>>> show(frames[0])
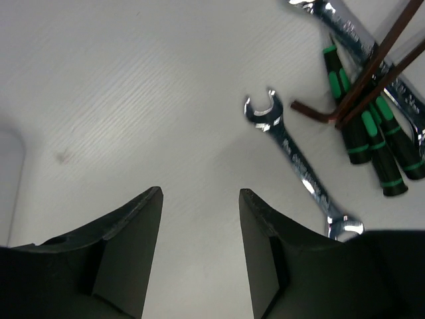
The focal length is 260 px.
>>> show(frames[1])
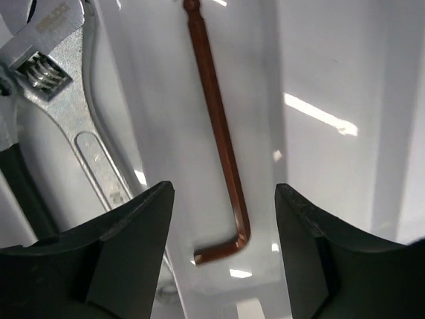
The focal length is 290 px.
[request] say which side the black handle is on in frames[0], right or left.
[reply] right
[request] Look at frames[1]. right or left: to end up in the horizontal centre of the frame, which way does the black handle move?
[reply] right
